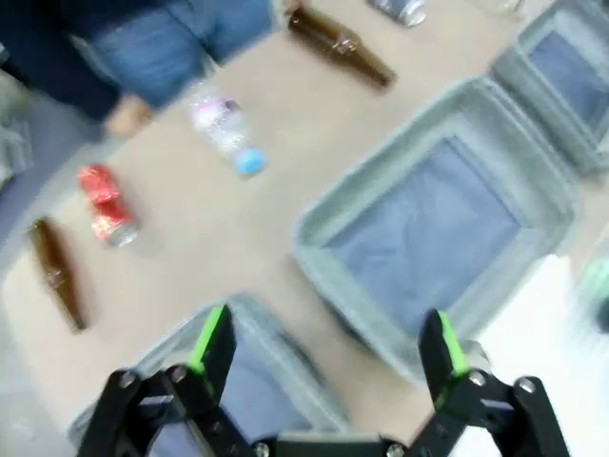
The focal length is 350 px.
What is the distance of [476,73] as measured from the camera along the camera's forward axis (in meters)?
0.465

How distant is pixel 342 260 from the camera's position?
411 millimetres

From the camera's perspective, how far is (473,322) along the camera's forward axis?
35.7 centimetres

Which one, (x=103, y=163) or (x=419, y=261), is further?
(x=103, y=163)

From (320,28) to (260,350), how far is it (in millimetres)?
462

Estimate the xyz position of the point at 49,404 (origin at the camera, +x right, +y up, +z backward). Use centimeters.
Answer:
(-40.1, -26.8, -38.8)

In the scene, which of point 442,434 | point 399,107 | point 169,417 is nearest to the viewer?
point 442,434

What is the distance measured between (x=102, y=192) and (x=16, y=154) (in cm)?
138.9

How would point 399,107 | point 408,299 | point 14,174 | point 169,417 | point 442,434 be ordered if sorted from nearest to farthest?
point 442,434 < point 169,417 < point 408,299 < point 399,107 < point 14,174

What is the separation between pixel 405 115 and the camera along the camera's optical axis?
0.458 m

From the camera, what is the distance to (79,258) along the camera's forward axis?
1.457 ft

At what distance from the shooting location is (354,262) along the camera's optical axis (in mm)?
411

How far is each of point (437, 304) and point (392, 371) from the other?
0.098 m

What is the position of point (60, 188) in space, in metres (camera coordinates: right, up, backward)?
(-1.038, 0.194, -1.204)

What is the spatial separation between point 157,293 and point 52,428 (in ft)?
1.026

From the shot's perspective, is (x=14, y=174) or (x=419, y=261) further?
(x=14, y=174)

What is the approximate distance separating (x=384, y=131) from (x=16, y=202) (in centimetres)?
164.1

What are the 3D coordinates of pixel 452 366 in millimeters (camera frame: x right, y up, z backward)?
(47, -42, -97)

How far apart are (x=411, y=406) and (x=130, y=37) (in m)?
0.699

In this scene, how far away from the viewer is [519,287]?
316mm

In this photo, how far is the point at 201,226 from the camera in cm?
44.2

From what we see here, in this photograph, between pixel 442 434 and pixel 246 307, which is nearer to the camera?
pixel 442 434

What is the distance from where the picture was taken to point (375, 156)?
0.351 metres
